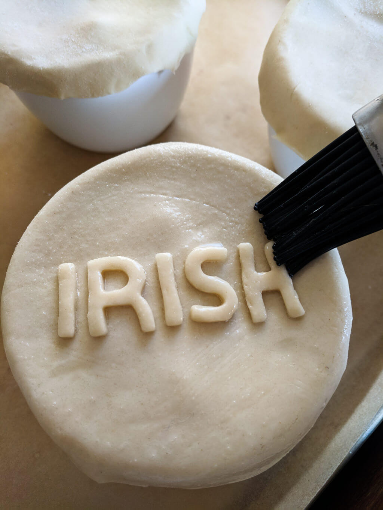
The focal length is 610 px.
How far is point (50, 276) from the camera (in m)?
0.236
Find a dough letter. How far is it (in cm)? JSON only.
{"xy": [116, 295], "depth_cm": 22.9}
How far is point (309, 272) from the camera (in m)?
0.237
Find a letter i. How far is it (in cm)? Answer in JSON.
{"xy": [67, 300], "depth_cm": 22.9}
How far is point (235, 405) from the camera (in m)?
0.220
